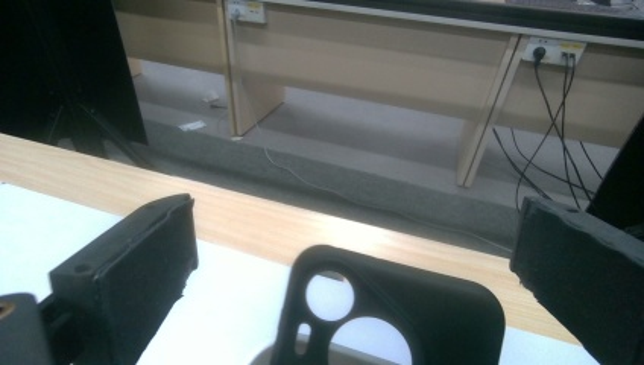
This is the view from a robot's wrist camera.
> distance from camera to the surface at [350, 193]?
Around 1476 mm.
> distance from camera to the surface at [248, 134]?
Around 1853 mm.
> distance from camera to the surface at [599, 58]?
Around 1136 mm.
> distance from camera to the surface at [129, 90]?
Around 1265 mm.
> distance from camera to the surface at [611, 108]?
Around 1214 mm.
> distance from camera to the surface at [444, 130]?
Around 2063 mm.
